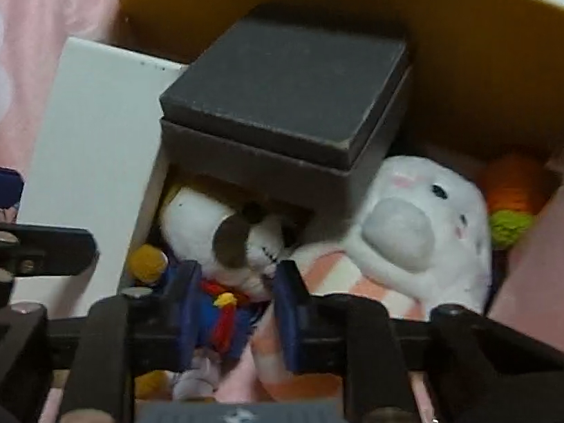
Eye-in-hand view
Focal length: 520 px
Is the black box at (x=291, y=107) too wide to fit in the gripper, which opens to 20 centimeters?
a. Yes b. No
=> b.
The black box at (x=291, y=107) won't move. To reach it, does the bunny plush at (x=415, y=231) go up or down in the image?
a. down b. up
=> b.
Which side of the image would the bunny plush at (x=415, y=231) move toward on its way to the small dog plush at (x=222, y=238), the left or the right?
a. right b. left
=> b.
